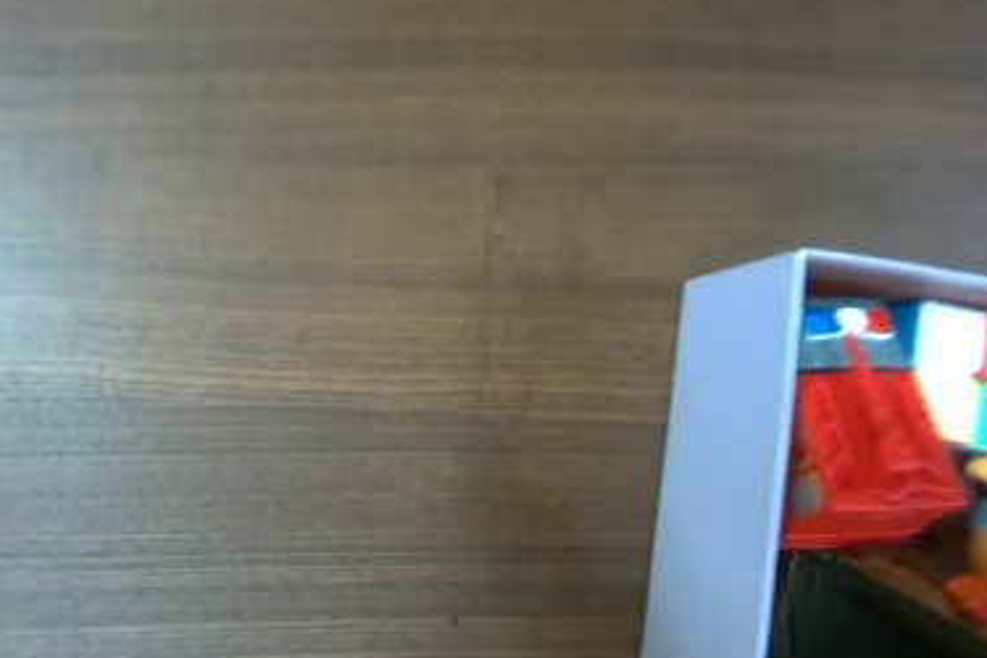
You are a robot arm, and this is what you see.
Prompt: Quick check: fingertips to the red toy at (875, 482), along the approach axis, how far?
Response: 14.0 cm.

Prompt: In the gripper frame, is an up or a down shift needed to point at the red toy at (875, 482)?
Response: Down.

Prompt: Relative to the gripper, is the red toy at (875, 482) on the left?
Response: No.

